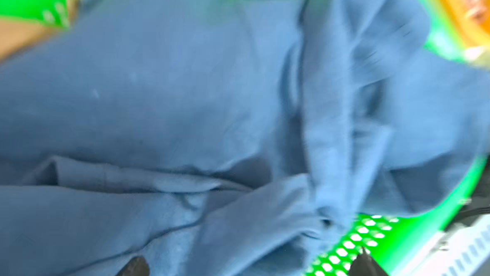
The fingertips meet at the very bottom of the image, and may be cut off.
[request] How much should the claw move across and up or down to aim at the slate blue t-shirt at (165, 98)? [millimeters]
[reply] 44 mm left, then 32 mm up
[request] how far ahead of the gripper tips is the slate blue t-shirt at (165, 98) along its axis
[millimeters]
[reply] 66 mm
